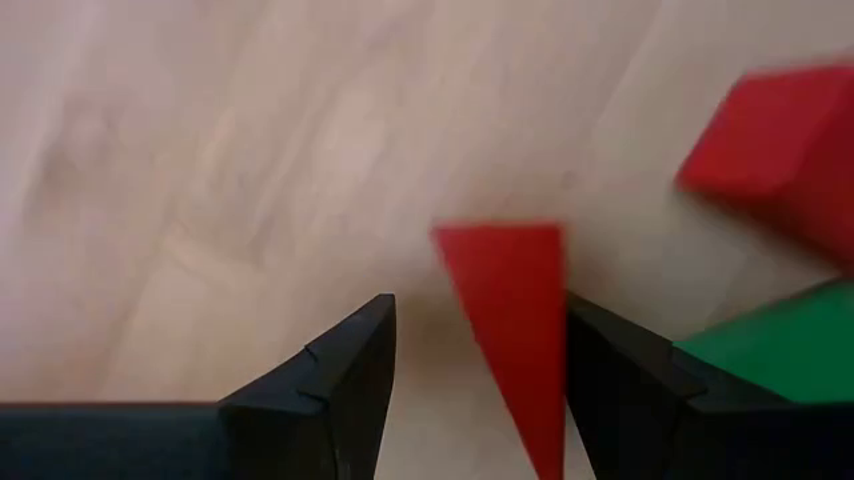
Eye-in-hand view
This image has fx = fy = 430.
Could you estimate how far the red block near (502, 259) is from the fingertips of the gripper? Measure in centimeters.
2.7 centimeters
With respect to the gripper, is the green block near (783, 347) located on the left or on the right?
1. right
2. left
1.
